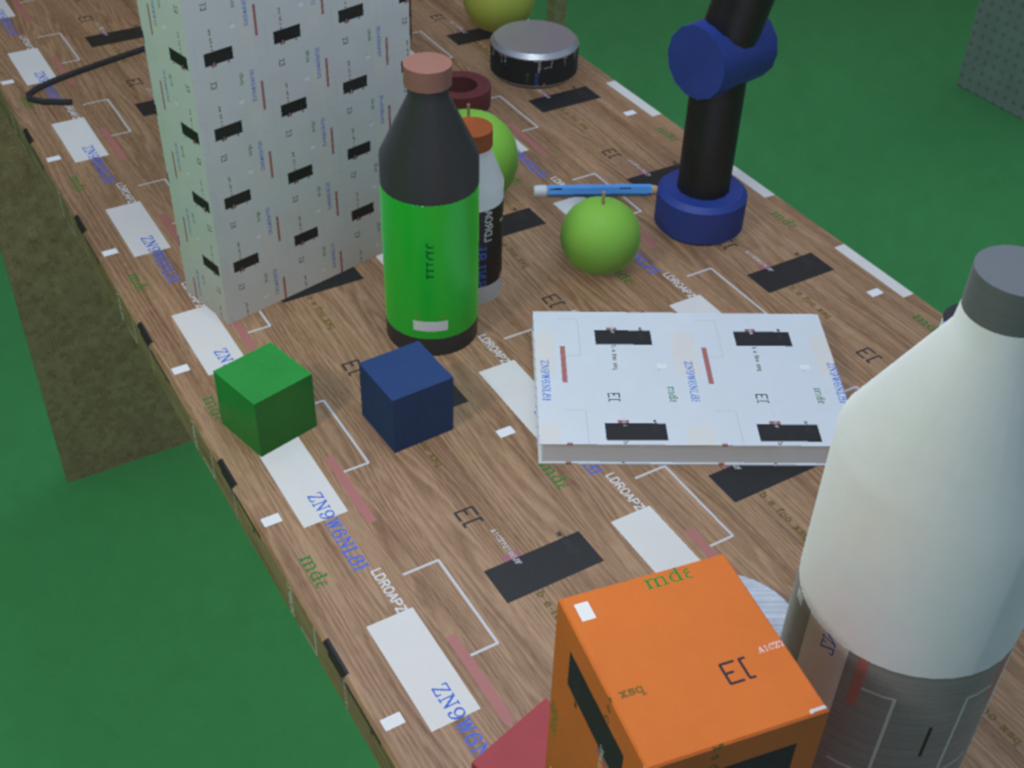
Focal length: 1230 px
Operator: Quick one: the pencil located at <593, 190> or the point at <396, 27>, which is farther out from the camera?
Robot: The pencil located at <593, 190>
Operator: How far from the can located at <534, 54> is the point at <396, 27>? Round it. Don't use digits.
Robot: Thirty-two centimetres
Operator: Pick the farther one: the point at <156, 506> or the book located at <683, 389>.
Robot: The point at <156, 506>
